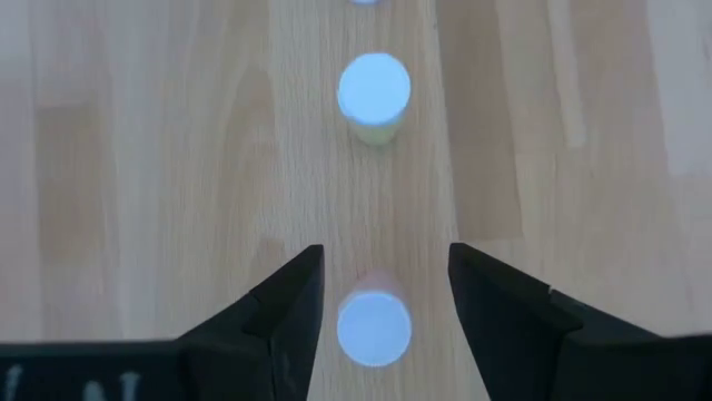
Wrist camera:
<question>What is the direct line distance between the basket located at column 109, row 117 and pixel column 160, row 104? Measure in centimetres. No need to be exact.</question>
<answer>No basket in view, so I can't say.</answer>
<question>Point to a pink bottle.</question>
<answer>column 374, row 326</answer>
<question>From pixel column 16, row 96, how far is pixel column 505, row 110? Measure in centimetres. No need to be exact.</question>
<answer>Around 35 centimeters.</answer>
